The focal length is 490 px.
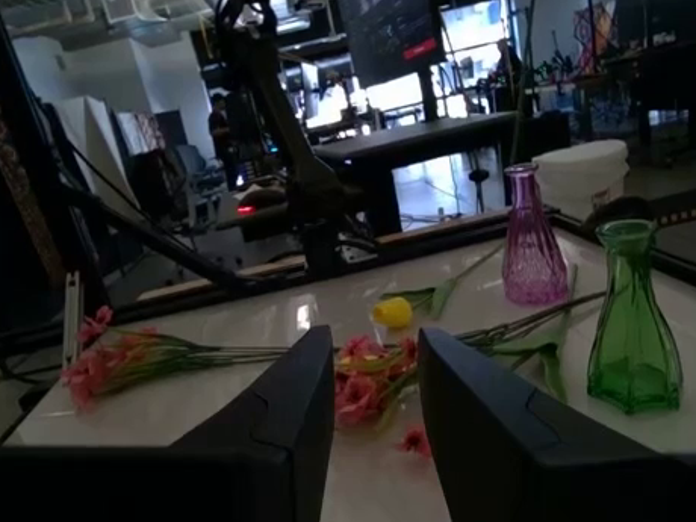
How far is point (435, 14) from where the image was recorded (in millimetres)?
1105

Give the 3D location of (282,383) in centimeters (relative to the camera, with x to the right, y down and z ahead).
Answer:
(-1.0, 1.9, 7.7)

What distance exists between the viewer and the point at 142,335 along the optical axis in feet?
1.929

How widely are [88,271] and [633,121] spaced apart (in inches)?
196.96

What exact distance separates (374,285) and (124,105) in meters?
5.035

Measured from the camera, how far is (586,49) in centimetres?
456.9

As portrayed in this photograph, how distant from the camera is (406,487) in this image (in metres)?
0.328

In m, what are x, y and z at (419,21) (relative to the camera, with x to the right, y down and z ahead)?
(0.166, -0.557, 1.158)

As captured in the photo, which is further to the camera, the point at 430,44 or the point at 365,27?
the point at 365,27

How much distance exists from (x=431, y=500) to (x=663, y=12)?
16.981ft

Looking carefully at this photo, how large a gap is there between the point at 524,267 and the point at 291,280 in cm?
35.3

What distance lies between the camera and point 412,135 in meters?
1.239

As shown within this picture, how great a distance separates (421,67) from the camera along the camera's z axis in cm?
119.8

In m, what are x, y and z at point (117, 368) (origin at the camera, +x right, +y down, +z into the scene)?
(-0.260, 0.121, 0.543)

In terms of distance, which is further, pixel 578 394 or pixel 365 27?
pixel 365 27

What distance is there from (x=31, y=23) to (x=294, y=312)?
5308 mm

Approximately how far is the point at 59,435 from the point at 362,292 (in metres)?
0.386

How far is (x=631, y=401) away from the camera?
0.350m

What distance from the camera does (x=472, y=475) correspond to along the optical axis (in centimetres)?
7.6

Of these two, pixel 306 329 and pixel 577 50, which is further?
pixel 577 50

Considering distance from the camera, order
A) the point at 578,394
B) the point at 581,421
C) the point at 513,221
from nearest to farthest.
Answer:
the point at 581,421 → the point at 578,394 → the point at 513,221

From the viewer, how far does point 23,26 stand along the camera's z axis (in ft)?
14.609

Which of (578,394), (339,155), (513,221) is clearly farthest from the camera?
(339,155)
